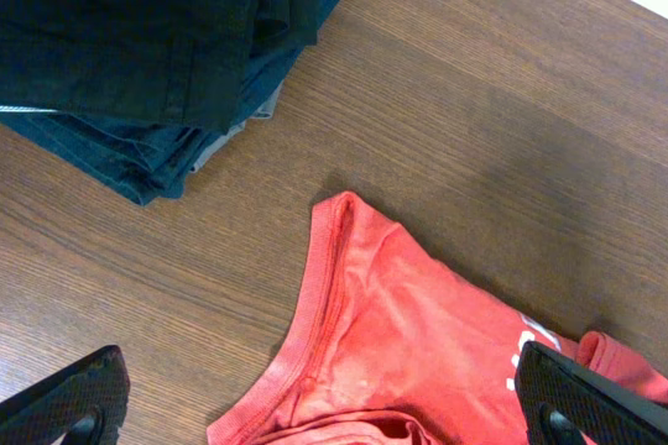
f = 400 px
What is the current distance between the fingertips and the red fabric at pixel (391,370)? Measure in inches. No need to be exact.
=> 9 inches.
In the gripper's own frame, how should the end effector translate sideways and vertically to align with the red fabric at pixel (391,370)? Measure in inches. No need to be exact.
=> Right by 2 inches; down by 6 inches.
